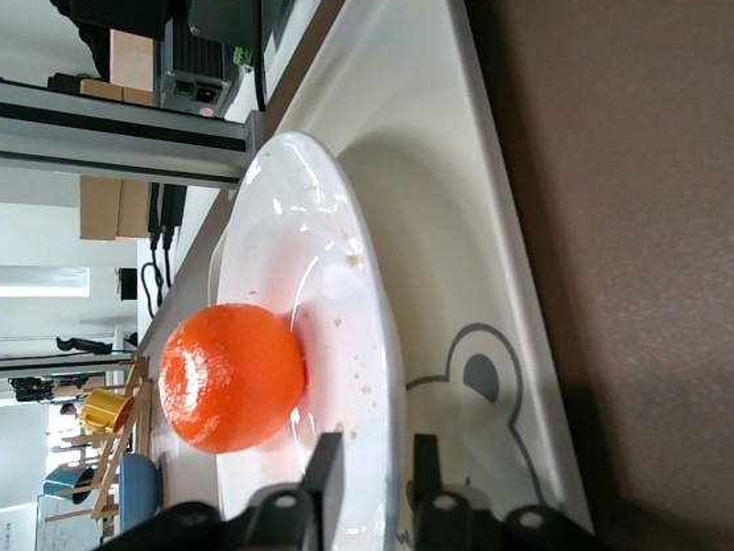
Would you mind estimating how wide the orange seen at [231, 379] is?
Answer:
7.1cm
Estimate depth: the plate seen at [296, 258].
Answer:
25.9cm
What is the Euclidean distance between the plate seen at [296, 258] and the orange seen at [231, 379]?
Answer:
6.7cm
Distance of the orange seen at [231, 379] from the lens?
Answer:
23.4cm
